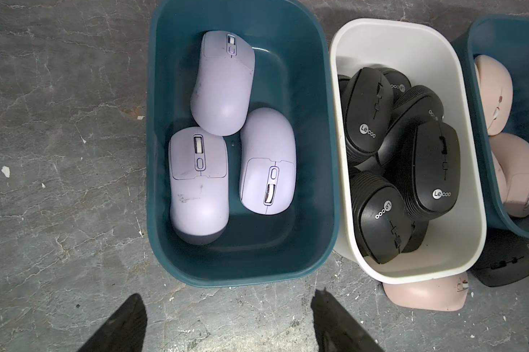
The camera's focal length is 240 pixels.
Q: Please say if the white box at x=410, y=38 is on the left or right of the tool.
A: right
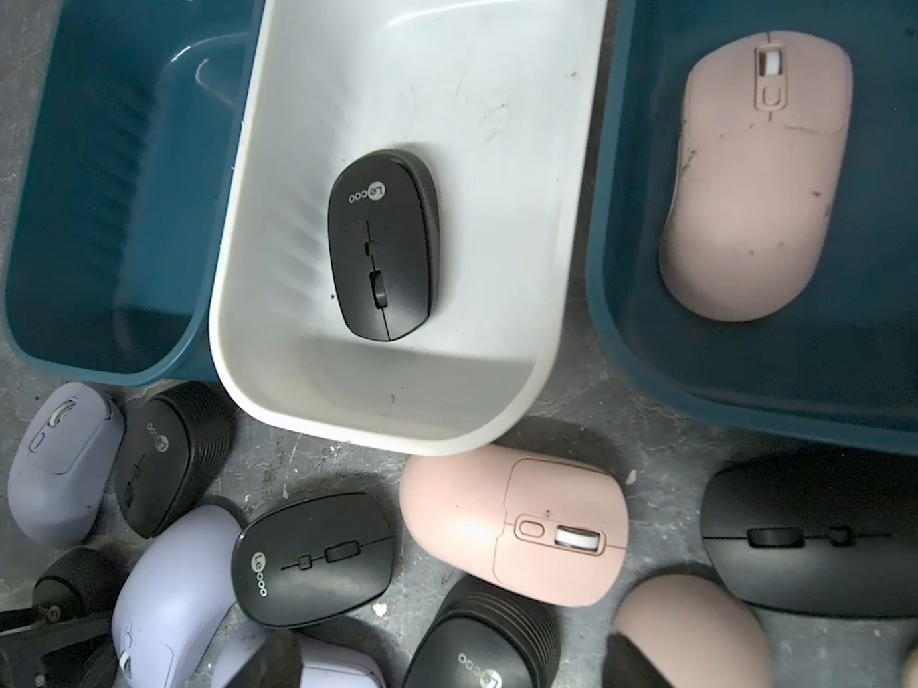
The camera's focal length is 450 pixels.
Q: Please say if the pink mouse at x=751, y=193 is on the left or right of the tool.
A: right
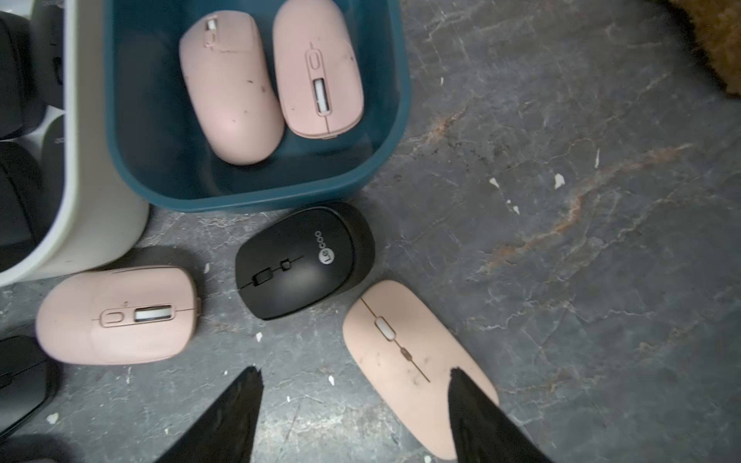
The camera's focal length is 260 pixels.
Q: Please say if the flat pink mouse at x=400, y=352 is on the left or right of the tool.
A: right
